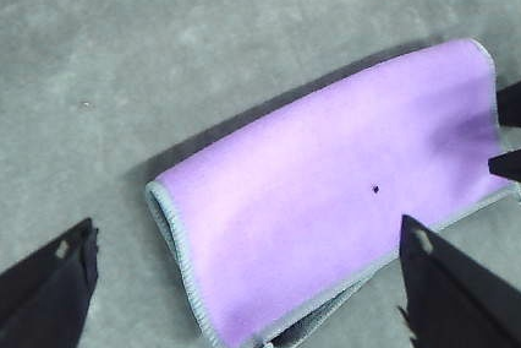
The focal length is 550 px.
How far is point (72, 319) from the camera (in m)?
0.11
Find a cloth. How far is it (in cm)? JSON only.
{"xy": [278, 218], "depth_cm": 30.3}
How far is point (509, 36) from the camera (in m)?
0.45
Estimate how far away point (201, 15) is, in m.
0.32
